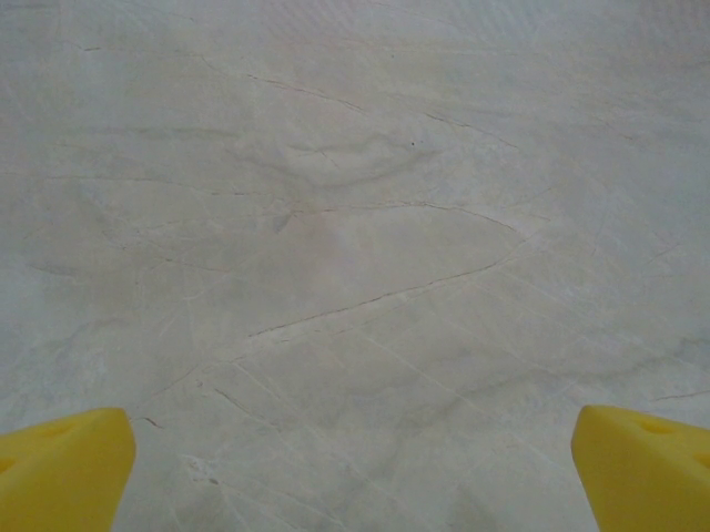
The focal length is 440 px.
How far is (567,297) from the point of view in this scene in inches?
6.59

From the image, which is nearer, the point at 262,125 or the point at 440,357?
the point at 440,357

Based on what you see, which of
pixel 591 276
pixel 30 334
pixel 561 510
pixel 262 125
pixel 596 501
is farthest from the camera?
pixel 262 125

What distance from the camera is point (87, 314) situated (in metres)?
0.155

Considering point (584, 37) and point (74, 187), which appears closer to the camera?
point (74, 187)

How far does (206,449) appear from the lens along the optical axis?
5.18 inches

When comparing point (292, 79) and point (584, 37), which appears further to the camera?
point (584, 37)

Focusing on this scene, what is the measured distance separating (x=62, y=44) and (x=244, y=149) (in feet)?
0.485

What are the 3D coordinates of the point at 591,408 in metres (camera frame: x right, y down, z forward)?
(0.053, 0.031, 0.094)

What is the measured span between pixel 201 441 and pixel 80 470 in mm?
54

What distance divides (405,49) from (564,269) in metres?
0.171

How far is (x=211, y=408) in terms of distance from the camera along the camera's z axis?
0.454ft

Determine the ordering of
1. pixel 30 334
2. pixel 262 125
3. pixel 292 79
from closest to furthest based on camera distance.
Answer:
pixel 30 334
pixel 262 125
pixel 292 79

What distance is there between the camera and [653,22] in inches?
11.73

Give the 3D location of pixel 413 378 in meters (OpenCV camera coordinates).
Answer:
(0.022, 0.037, 0.147)

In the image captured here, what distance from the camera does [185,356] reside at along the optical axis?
148 mm

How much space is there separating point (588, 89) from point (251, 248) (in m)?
0.215

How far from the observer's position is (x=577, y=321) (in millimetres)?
161

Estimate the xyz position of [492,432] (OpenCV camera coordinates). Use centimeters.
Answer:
(4.5, 5.3, 13.7)

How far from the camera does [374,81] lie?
24.5cm

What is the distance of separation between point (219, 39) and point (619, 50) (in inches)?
9.94

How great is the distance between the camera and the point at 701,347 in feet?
0.516

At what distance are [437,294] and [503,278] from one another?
0.092 ft
